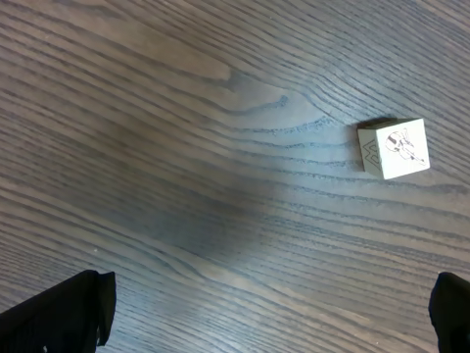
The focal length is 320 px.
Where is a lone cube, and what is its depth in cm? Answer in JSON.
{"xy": [394, 148], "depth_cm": 18.8}
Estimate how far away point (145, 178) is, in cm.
20.7
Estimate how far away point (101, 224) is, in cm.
20.8
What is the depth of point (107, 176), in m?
0.204
